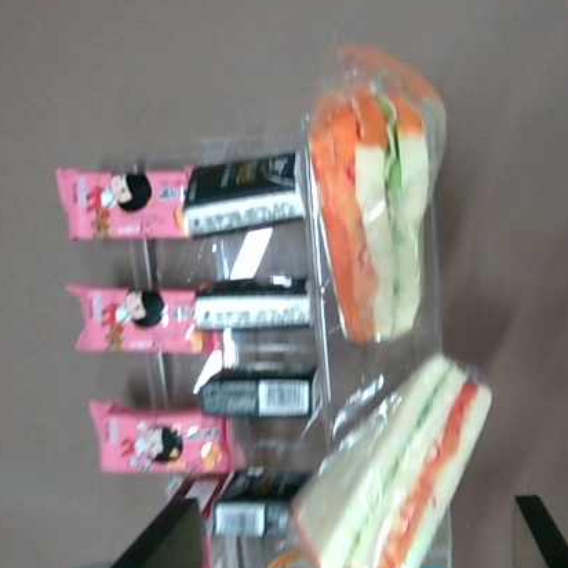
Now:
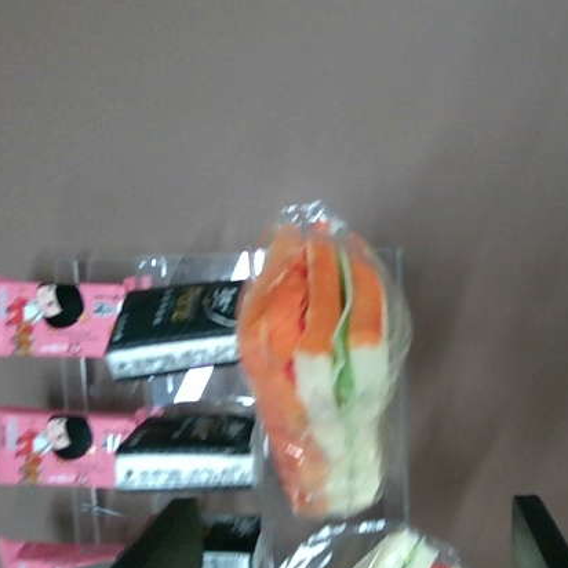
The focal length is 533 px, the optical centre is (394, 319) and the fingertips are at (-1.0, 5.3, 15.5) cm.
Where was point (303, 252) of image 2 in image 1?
[350, 103]
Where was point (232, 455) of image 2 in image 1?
[291, 296]
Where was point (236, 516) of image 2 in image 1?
[293, 362]
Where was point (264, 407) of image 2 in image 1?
[326, 215]
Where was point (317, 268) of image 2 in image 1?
[363, 110]
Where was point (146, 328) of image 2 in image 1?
[215, 190]
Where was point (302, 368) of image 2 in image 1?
[361, 160]
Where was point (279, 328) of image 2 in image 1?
[341, 136]
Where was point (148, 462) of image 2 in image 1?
[221, 305]
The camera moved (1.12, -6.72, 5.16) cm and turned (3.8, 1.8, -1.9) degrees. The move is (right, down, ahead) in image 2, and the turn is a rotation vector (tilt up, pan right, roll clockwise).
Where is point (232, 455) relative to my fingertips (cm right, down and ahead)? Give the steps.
In image 1: (291, 296)
Lens distortion: small
Corrected for the turn = (291, 296) rotated by (-3.8, -1.8, 1.9) degrees = (274, 328)
Parallax in y = 328 − 455 = -127 px
Pixels from centre = 328 − 319 = 9 px
Depth = (focal length × move down − pixels from centre × move ahead) / parallax = (533 × (-6.72) − 9 × 5.16) / (-127) = (-3581.76 − 46.44) / (-127) = -3628.2 / (-127) = 28.6 cm
Right of the camera = (x − centre x) × depth / focal length = (232 − 394) × 28.6 / 533 = -8.7 cm
Down from the camera = (y − centre y) × depth / focal length = (455 − 319) × 28.6 / 533 = 7.3 cm
Offset = (right, down, depth) − fingertips = (-8.7, 7.3, 28.6) − (-1.0, 5.3, 15.5) = (-7.7, 2.0, 13.1) cm
Between the fingers? no
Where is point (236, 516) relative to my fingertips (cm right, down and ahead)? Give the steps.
In image 1: (293, 362)
Lens distortion: small
Corrected for the turn = (293, 362) rotated by (-3.8, -1.8, 1.9) degrees = (273, 395)
Parallax in y = 395 − 516 = -121 px
Pixels from centre = 395 − 319 = 76 px
Depth = (focal length × move down − pixels from centre × move ahead) / parallax = (533 × (-6.72) − 76 × 5.16) / (-121) = (-3581.76 − 392.16) / (-121) = -3973.92 / (-121) = 32.8 cm
Right of the camera = (x − centre x) × depth / focal length = (236 − 394) × 32.8 / 533 = -9.7 cm
Down from the camera = (y − centre y) × depth / focal length = (516 − 319) × 32.8 / 533 = 12.1 cm
Offset = (right, down, depth) − fingertips = (-9.7, 12.1, 32.8) − (-1.0, 5.3, 15.5) = (-8.7, 6.8, 17.3) cm
Between the fingers? no
